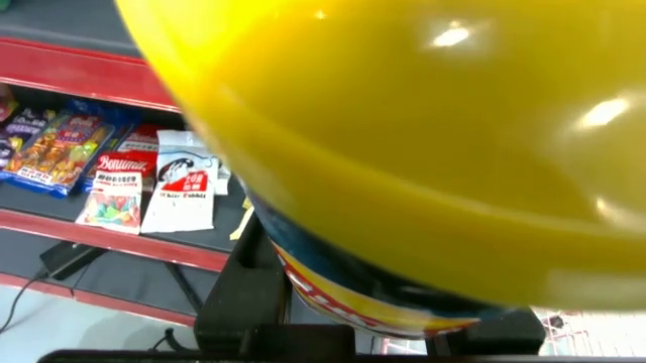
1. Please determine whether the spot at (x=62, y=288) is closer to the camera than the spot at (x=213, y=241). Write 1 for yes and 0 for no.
0
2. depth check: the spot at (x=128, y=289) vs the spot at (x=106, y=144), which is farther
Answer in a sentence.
Between the spot at (x=128, y=289) and the spot at (x=106, y=144), the object deeper in the scene is the spot at (x=128, y=289).
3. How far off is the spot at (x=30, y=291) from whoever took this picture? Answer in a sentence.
From the viewpoint of this photo, the spot at (x=30, y=291) is 1027 millimeters away.
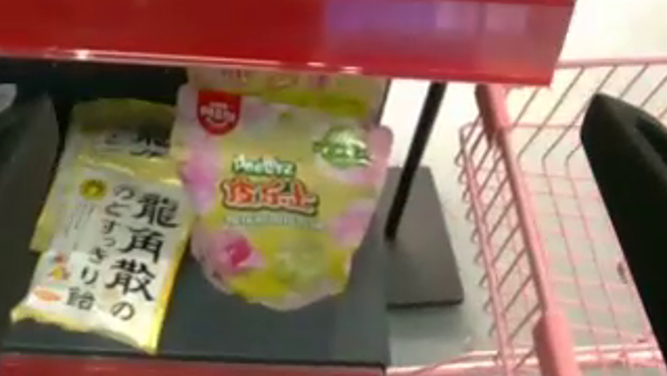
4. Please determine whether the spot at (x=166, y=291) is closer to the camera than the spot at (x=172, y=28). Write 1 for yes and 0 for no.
0
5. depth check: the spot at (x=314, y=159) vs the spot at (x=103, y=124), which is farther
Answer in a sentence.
Between the spot at (x=314, y=159) and the spot at (x=103, y=124), the object deeper in the scene is the spot at (x=103, y=124).
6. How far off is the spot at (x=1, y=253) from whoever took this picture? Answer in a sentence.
From the viewpoint of this photo, the spot at (x=1, y=253) is 94 millimeters away.
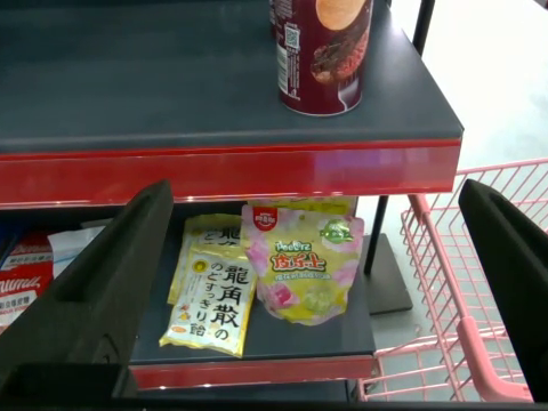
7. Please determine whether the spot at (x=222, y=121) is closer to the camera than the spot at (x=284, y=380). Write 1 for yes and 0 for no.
1
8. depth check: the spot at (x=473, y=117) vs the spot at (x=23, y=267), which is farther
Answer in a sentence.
Between the spot at (x=473, y=117) and the spot at (x=23, y=267), the object deeper in the scene is the spot at (x=473, y=117).
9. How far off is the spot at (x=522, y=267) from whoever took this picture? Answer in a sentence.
From the viewpoint of this photo, the spot at (x=522, y=267) is 87 millimeters away.
